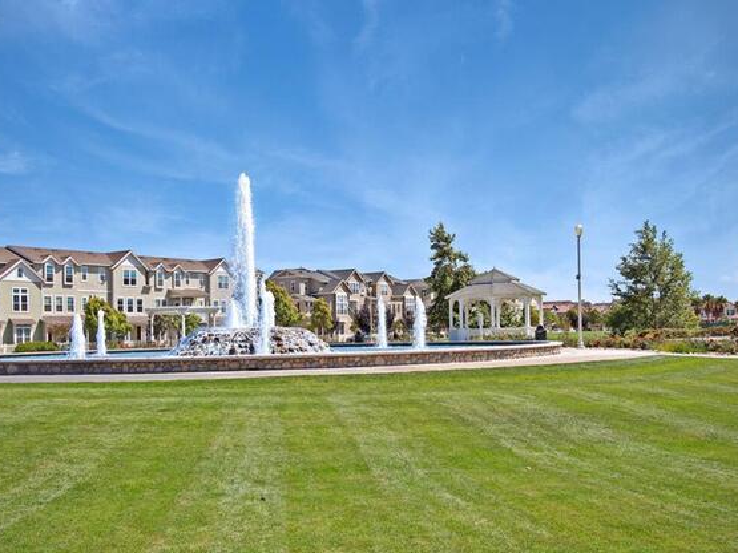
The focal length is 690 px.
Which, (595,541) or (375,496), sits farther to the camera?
(375,496)

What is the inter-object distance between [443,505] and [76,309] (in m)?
58.1

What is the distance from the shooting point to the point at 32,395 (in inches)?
567

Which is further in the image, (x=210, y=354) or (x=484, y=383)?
(x=210, y=354)

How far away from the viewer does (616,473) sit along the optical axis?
29.0 ft

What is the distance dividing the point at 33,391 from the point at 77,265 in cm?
4852

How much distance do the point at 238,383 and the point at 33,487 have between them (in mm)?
8002

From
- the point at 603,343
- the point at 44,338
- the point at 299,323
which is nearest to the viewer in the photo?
the point at 603,343

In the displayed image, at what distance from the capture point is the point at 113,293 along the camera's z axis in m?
62.0

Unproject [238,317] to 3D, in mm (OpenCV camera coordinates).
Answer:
(-6172, 1923, 32327)

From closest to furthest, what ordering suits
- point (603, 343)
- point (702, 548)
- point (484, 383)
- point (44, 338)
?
point (702, 548), point (484, 383), point (603, 343), point (44, 338)

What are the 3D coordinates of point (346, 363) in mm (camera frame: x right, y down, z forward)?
(-648, 2482, 19521)

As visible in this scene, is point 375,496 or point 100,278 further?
point 100,278

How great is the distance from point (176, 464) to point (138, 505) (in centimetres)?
172

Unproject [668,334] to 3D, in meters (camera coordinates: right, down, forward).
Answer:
(17.13, 3.32, 39.74)

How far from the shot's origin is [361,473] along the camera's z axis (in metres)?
8.73

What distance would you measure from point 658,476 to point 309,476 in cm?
442

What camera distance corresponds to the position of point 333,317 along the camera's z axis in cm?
7930

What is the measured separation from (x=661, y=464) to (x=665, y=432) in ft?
7.80

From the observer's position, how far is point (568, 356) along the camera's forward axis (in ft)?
80.5

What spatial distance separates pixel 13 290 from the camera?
179 ft

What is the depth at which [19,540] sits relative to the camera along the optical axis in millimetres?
6367

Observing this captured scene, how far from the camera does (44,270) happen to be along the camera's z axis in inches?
2263
